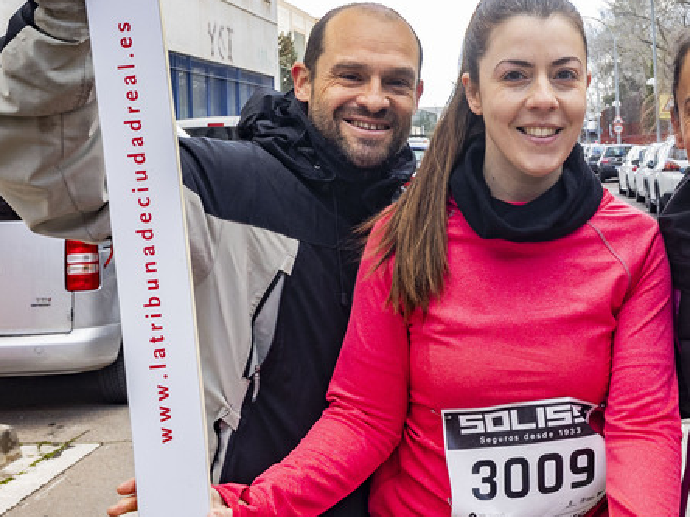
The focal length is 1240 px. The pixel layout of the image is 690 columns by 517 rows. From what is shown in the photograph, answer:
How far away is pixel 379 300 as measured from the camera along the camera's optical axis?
184cm

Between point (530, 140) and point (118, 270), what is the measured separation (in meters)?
0.62

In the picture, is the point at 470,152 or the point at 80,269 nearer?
the point at 470,152

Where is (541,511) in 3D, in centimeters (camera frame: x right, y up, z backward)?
(28, -36, -178)

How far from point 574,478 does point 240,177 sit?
685mm

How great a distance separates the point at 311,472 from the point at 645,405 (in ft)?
1.63

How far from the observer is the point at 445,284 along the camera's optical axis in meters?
1.80

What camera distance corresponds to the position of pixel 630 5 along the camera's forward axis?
5.79ft

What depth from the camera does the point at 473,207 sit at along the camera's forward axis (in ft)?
5.94

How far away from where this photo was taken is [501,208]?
1.81 metres

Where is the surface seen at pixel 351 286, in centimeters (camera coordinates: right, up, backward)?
(1, -4, -192)

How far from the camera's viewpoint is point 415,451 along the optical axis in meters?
1.87

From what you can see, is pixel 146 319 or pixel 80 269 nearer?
pixel 146 319

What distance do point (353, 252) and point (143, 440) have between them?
411 mm

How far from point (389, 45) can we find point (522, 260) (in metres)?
0.38

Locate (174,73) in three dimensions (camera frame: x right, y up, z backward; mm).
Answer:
(-244, 270, -1833)

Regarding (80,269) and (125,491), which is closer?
(125,491)

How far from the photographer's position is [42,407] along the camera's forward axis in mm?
8315

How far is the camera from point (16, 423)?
7883mm

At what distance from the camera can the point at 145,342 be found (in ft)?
5.95

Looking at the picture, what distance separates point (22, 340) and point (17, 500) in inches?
57.3
